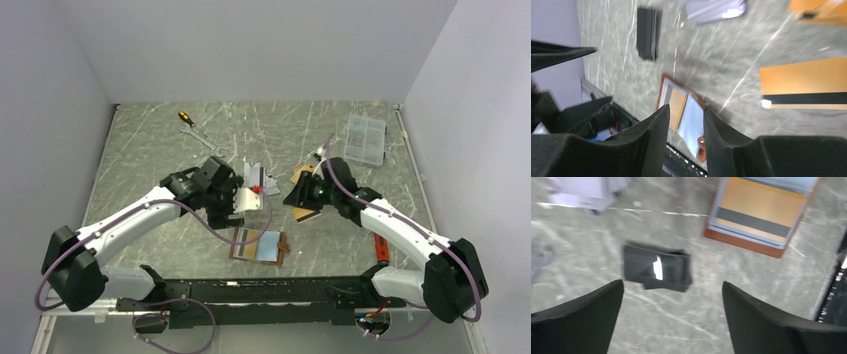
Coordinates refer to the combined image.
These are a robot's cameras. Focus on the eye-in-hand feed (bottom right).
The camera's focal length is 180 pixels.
[INFO] sideways offset of the black pouch at <656, 271> from fingertips (inches): 1 to the left
[INFO] required lateral move for the card holder at <640, 265>: left
[INFO] fingers to the black pouch at <656, 271> forward along the gripper's pointing direction (inches): 3
[INFO] axial distance tip to the card holder at <640, 265> (inches): 3
